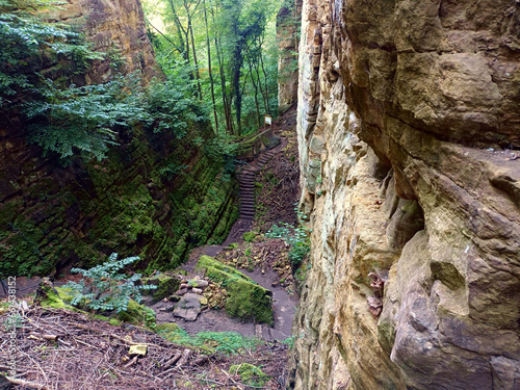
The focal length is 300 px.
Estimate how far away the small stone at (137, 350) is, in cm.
453.9
